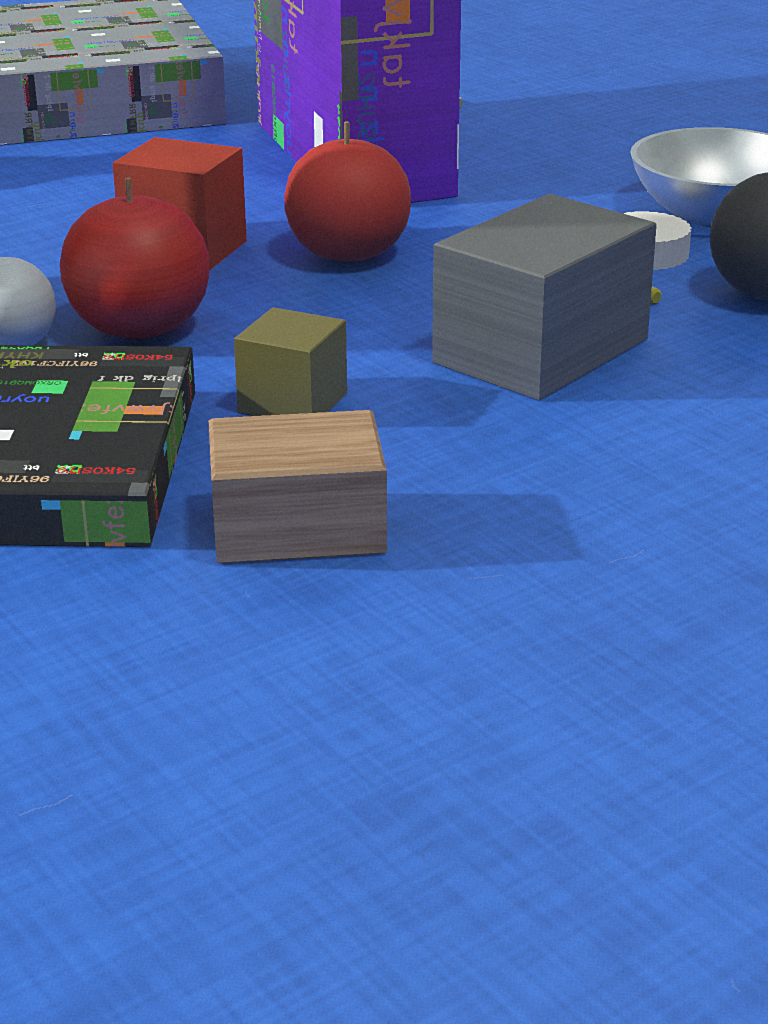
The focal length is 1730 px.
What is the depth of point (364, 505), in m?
0.576
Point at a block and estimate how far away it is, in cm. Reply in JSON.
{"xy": [298, 486], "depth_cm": 57.0}
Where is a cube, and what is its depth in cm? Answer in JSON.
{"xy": [290, 364], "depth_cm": 66.0}
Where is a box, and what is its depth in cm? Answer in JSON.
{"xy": [542, 294], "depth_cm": 66.6}
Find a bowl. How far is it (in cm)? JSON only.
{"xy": [698, 163], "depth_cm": 89.7}
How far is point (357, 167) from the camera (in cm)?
78.5
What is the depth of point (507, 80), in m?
1.080
